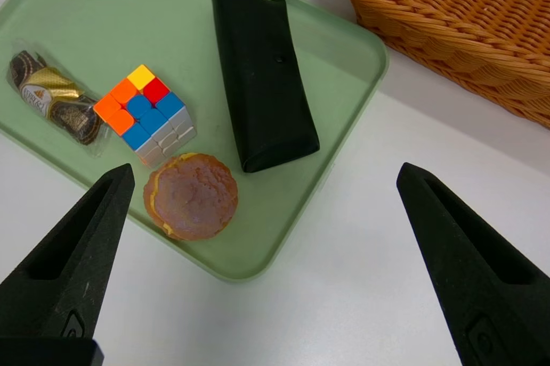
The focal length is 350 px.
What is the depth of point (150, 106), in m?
0.28
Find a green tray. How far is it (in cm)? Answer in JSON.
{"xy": [105, 33], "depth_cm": 36.1}
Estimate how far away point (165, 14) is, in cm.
36.0
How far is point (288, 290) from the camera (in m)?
0.29
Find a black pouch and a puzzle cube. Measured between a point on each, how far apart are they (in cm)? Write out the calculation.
Black pouch: pixel (273, 125), depth: about 28.9 cm
Puzzle cube: pixel (143, 110), depth: about 27.8 cm
Difference in the image plane: about 10.6 cm
Depth difference = 28.9 - 27.8 = 1.1 cm
Straight-line distance = sqrt(difference in the image plane^2 + depth difference^2) = sqrt(10.6^2 + 1.1^2) = 10.7 cm
